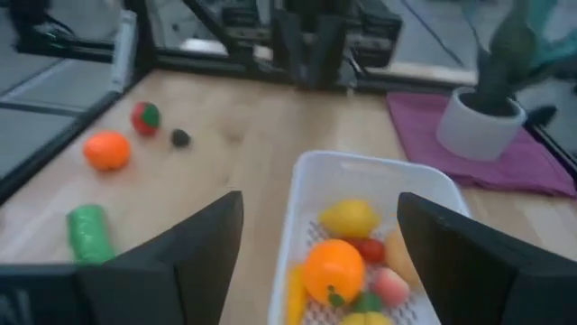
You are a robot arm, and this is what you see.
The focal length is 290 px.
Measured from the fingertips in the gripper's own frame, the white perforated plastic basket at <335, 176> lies 3.9 cm right, 6.8 cm down and 18.6 cm forward.
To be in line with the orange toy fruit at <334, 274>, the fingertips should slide 2.7 cm right.
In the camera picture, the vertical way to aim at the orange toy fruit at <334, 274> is down.
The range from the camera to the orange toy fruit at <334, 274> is 24.1 cm.
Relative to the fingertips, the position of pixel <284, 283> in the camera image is lower.
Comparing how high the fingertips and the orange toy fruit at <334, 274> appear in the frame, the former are higher.
